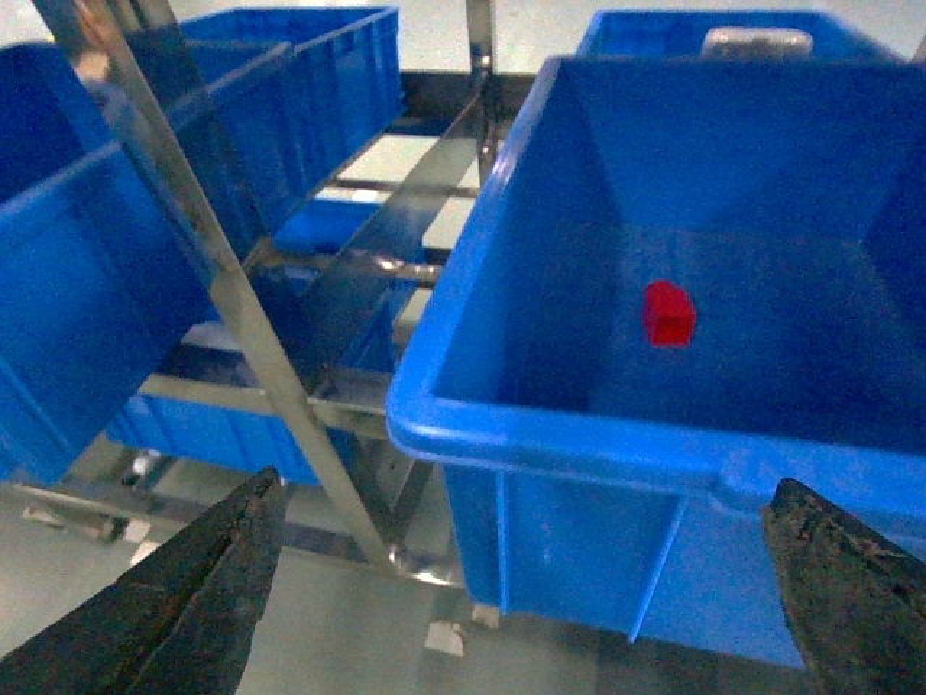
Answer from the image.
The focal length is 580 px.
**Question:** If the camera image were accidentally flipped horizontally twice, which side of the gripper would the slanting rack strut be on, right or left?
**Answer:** left

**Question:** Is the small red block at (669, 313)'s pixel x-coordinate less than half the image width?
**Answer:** no

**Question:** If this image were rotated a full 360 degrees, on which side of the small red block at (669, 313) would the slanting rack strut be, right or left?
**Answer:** left

